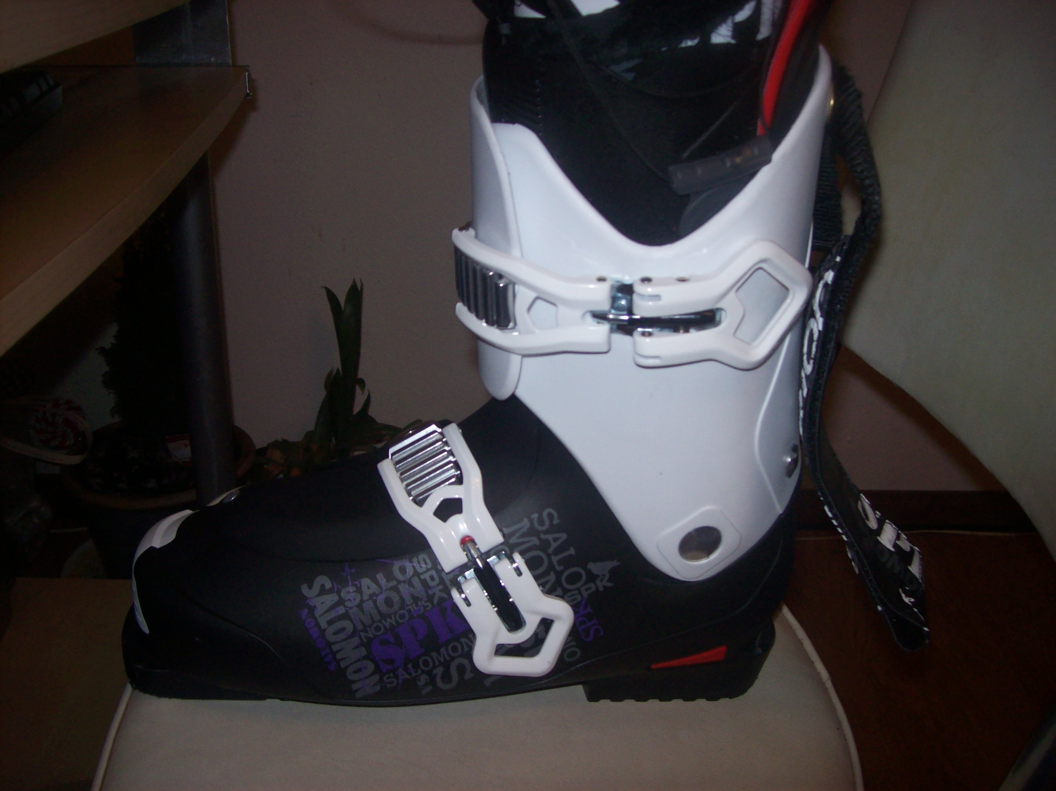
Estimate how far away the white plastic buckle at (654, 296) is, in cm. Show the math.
Endpoints: (458, 302), (799, 316)
True span ≈ 13.8 cm
Span in pixels = √((799 − 458)² + (316 − 302)²) = 341 px
Focal length ≈ 1100 px
Depth = focal length × true span ÷ span in pixels = 1100 × 13.8 ÷ 341 = 44.5 cm
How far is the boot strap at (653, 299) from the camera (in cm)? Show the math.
Endpoints: (457, 305), (796, 319)
True span ≈ 13.8 cm
Span in pixels = √((796 − 457)² + (319 − 305)²) = 339 px
Depth = focal length × true span ÷ span in pixels = 1100 × 13.8 ÷ 339 = 44.8 cm
